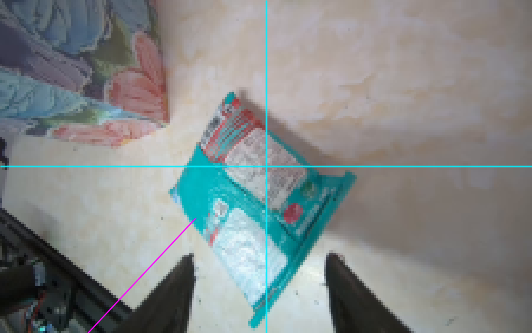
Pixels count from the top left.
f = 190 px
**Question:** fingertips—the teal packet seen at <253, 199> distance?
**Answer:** 5.6 cm

